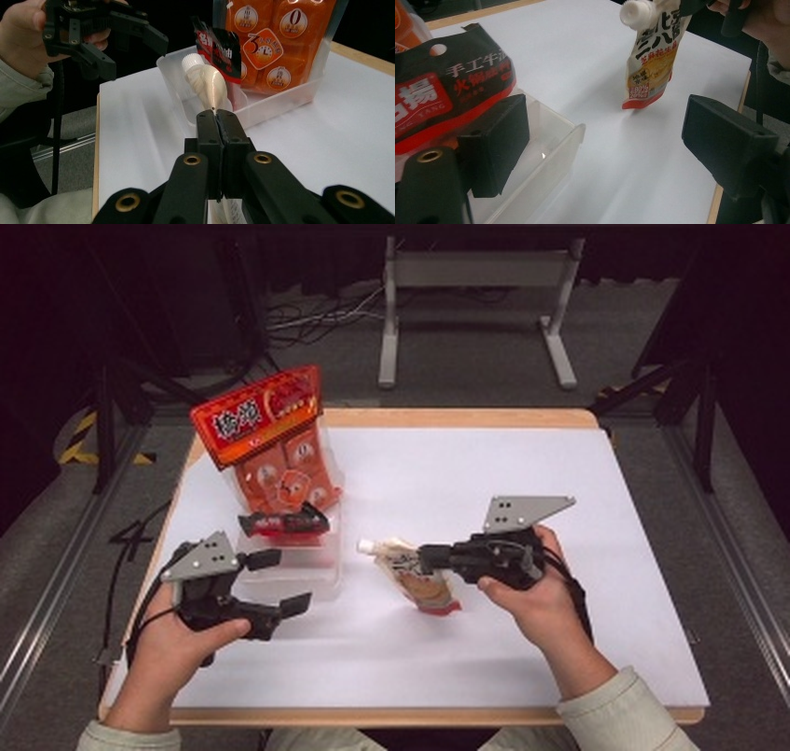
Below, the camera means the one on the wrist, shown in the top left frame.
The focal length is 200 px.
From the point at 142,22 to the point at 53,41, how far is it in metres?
0.100

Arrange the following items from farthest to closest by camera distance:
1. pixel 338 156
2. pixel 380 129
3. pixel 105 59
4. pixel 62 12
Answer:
pixel 380 129 → pixel 338 156 → pixel 62 12 → pixel 105 59

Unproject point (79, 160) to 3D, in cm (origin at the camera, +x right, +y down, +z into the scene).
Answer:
(-70.9, 29.0, 121.5)

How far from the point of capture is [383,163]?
0.775ft

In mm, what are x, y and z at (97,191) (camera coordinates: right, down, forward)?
(-134, 107, 270)

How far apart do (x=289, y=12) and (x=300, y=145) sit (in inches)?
7.24

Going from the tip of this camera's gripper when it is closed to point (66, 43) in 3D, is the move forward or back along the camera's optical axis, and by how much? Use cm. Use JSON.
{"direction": "forward", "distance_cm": 8.4}

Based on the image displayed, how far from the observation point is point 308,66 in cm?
30.4

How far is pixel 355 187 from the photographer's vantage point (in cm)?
22.1

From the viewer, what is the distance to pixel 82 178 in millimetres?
1115

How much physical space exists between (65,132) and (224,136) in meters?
1.598

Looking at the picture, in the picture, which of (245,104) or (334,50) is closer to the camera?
(245,104)

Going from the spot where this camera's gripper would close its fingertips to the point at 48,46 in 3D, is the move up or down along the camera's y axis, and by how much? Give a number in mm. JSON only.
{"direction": "up", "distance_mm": 70}

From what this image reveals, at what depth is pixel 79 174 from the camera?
113.8cm

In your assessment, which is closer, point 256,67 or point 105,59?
point 105,59

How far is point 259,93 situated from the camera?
358 millimetres

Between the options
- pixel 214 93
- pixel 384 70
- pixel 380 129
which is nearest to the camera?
pixel 214 93

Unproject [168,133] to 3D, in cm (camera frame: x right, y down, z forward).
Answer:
(-4.6, 3.5, 32.4)

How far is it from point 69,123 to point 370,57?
5.424 feet

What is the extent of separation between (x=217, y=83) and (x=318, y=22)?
0.214m

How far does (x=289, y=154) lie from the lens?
26.3 centimetres

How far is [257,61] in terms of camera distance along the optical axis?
31.9 centimetres

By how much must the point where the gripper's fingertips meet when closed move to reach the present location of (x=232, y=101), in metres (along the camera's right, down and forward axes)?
(0.041, -0.022, 0.175)

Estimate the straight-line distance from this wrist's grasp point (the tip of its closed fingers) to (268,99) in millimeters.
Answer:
184

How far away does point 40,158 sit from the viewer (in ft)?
3.969

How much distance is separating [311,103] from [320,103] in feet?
0.041

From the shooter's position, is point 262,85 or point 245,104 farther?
point 262,85
